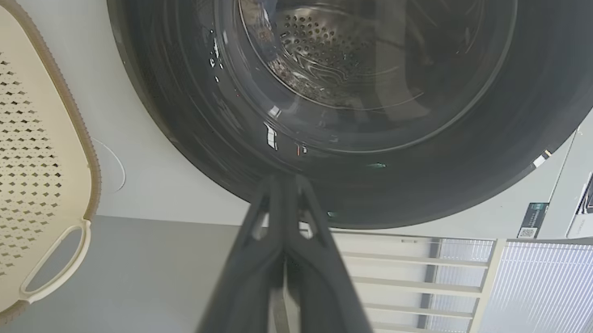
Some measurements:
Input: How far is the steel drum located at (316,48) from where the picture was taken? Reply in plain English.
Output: Around 40.4 cm.
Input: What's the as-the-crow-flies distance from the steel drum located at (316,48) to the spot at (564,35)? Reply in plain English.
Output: The distance is about 22.0 cm.
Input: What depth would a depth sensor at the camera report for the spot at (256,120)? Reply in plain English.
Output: 42.2 cm from the camera.
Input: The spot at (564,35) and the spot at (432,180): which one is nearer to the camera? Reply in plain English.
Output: That would be the spot at (564,35).
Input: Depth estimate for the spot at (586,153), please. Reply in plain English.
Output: About 40.6 cm.
